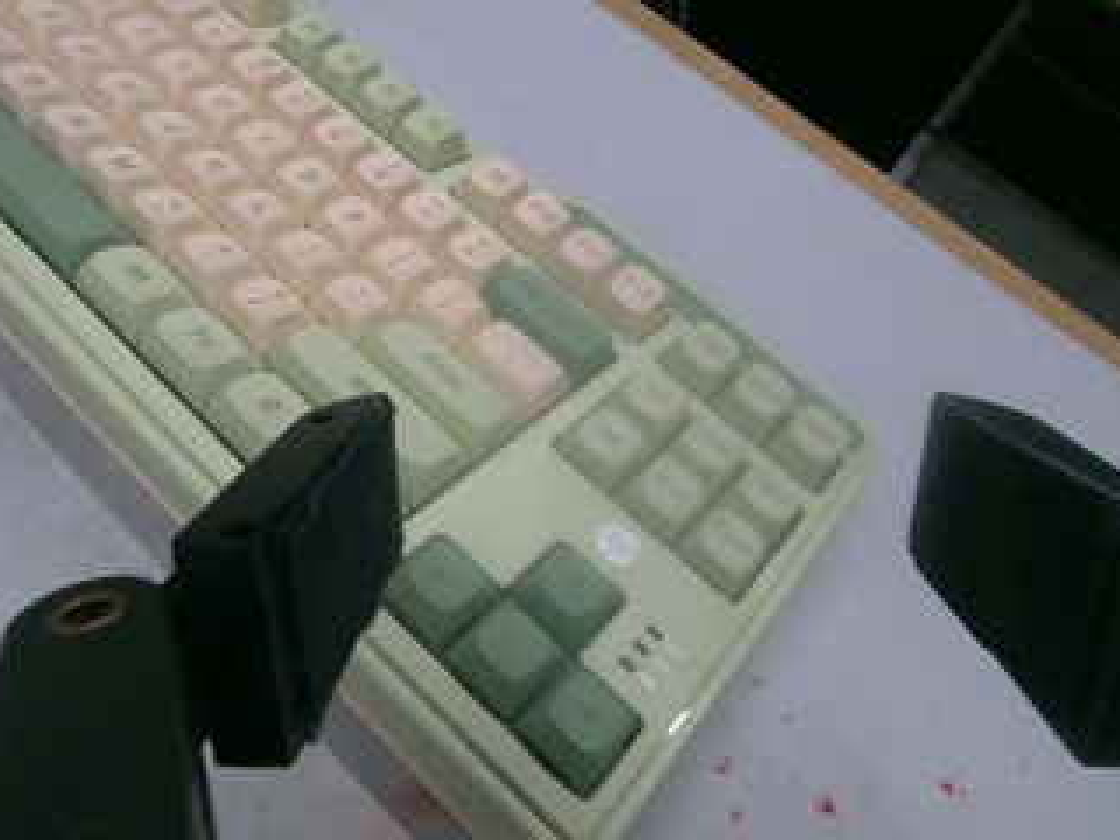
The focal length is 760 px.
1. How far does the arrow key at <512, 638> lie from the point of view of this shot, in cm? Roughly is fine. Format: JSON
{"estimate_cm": 15}
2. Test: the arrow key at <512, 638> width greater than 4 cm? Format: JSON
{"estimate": false}
